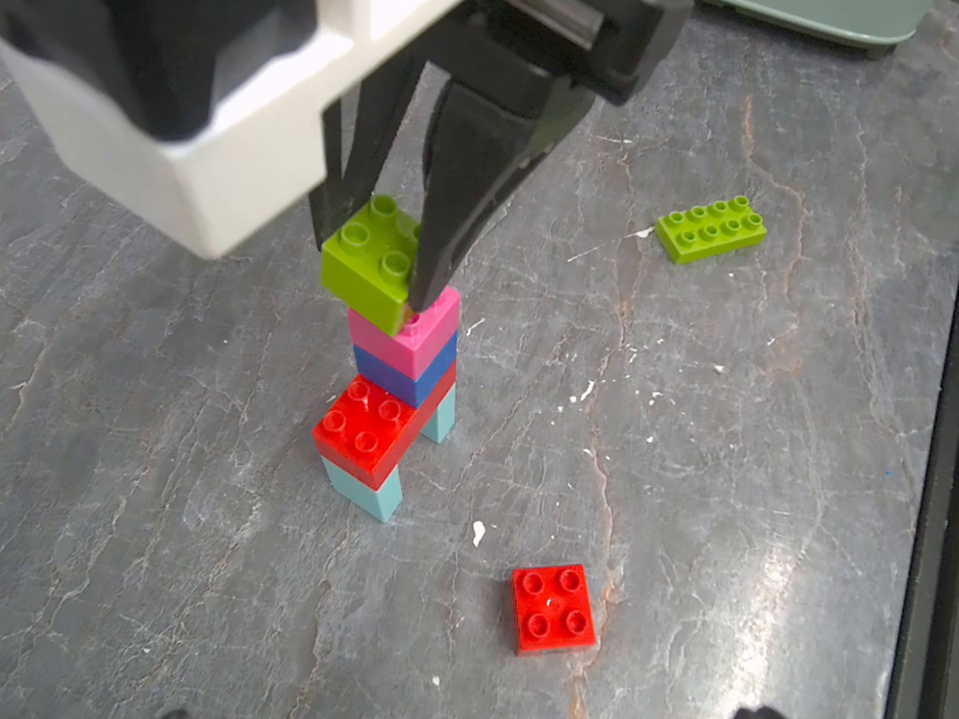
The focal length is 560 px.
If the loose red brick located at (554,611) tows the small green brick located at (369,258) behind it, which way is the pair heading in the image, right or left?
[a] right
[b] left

a

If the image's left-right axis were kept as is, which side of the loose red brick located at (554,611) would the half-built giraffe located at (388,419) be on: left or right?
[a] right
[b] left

b

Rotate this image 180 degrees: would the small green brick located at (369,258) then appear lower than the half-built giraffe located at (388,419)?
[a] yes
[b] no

a

